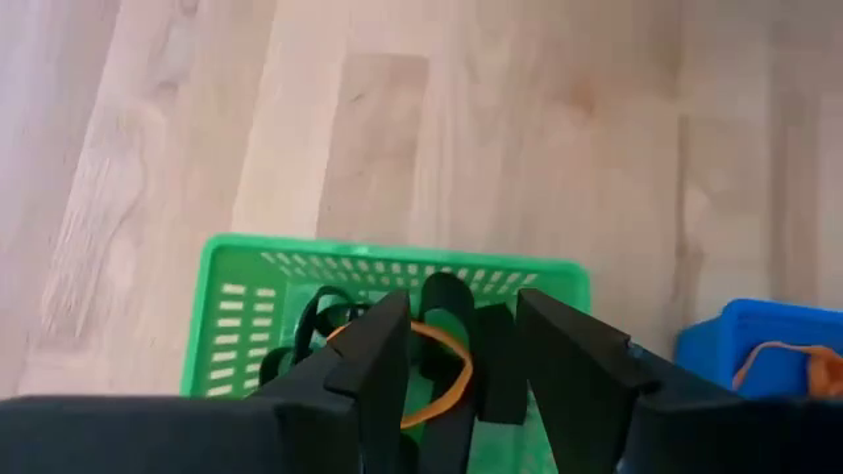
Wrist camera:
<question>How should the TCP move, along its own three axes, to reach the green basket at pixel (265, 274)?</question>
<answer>8.4cm to the left / 2.6cm down / 8.2cm forward</answer>
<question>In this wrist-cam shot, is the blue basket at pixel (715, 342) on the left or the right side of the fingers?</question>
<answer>right</answer>
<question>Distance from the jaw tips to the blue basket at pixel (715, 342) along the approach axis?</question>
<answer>4.3cm</answer>
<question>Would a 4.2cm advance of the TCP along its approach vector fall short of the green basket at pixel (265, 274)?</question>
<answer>yes</answer>
